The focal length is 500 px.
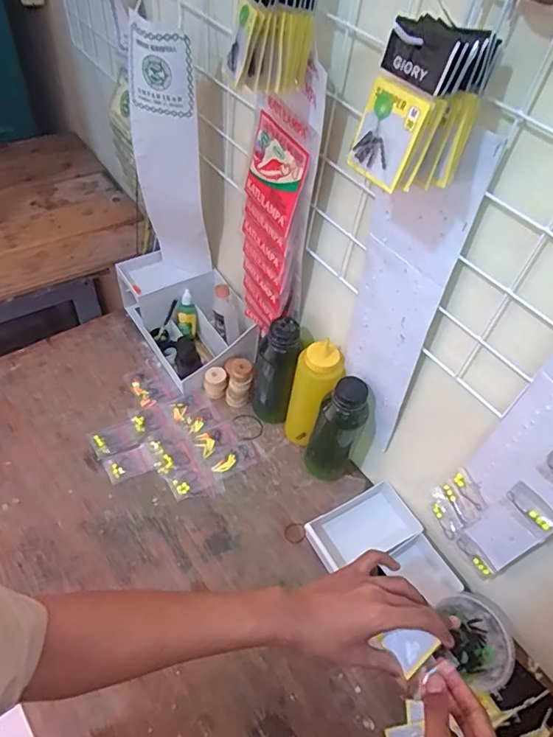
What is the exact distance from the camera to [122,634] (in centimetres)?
38.6

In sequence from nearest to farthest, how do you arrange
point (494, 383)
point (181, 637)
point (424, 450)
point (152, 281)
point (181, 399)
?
1. point (181, 637)
2. point (494, 383)
3. point (424, 450)
4. point (181, 399)
5. point (152, 281)

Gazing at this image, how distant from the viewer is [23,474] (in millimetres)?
695

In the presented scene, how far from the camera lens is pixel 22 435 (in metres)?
0.738

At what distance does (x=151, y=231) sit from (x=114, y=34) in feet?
1.000

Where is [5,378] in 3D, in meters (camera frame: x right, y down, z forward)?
(-0.430, 0.016, 0.793)

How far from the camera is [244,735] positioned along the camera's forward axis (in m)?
0.538

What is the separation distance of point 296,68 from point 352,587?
0.472 m

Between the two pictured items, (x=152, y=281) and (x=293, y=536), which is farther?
(x=152, y=281)

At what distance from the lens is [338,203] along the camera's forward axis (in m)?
0.551

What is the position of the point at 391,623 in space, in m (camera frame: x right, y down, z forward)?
(0.100, 0.222, 0.435)

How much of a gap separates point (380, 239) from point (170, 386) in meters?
0.441

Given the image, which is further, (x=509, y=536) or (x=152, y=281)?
(x=152, y=281)

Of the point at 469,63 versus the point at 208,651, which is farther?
the point at 208,651

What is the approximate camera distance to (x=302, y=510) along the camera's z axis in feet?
2.292

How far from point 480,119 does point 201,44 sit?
14.93 inches

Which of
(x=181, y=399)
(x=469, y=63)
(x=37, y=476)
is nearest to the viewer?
(x=469, y=63)

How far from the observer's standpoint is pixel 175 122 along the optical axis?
592mm

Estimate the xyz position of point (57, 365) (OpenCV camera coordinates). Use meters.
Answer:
(-0.357, -0.005, 0.815)

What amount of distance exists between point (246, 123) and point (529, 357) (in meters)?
0.407

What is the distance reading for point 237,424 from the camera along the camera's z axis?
2.530 feet

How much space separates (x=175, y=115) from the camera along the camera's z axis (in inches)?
23.12

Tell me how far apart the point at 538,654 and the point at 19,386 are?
81.1 centimetres
